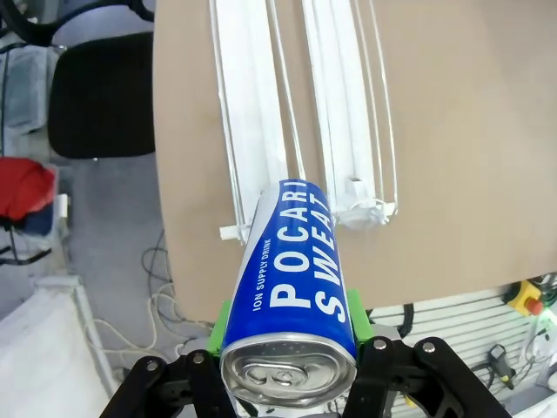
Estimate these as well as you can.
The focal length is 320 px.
Prompt: Need the closer of the spot at (348, 184) and the spot at (101, 388) to the camera. Tell me briefly.
Response: The spot at (348, 184) is closer.

Prompt: Find the depth of the spot at (423, 271). Round it. Tell me briefly.
Response: 46cm.

Prompt: How far would I have to move to get from the spot at (423, 271) to the spot at (289, 340) in a straight line? Round it. Tell me briefly.
Response: Close to 41cm.

Prompt: camera to the spot at (289, 340) distance pls
Round it. Tell me briefly.
Response: The spot at (289, 340) sits about 12cm away.

Prompt: Depth estimate for the spot at (81, 295), please. Round it. Tell me briefly.
Response: It's about 140cm away.

Prompt: How far off is the spot at (217, 69) from whoever took this picture? Round it. Tell me briefly.
Response: Close to 37cm.

Prompt: Please report the distance between the lens and the spot at (524, 306). Round it. Tell me briefly.
Response: 59cm, roughly.

